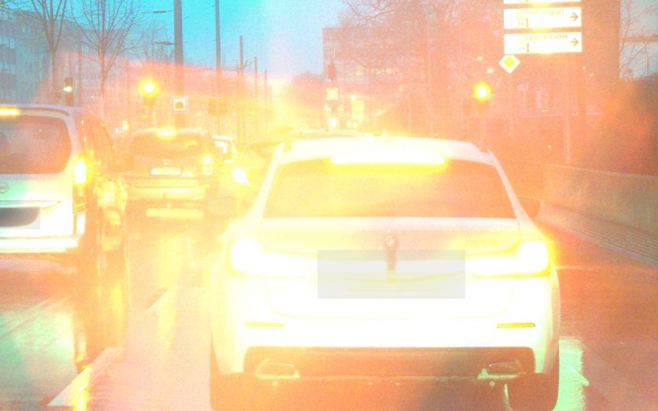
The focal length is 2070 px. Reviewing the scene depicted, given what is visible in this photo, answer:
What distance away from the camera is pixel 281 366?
1000cm

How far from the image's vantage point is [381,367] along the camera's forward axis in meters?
10.0

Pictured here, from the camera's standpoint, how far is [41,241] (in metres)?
20.3

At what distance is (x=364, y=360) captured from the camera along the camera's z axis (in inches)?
392

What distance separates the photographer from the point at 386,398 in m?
10.4

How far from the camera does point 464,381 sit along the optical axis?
32.7 feet

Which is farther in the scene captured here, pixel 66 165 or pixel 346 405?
pixel 66 165

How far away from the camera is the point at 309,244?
1003 cm

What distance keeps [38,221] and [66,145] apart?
787 mm

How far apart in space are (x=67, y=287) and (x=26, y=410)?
126cm

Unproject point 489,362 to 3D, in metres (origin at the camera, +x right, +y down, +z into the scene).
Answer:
(0.77, 0.75, 9.96)

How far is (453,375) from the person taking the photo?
10004 millimetres

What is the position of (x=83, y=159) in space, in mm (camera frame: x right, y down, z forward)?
(-2408, -447, 20352)

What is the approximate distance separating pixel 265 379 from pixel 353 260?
0.72 m

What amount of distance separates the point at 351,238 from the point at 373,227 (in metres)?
0.12

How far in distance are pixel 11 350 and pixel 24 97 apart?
2.46 meters

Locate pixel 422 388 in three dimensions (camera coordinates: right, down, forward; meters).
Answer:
(0.45, 0.88, 10.00)

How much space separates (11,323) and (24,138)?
5.90 ft

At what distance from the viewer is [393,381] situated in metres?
10.0

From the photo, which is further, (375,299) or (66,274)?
(66,274)
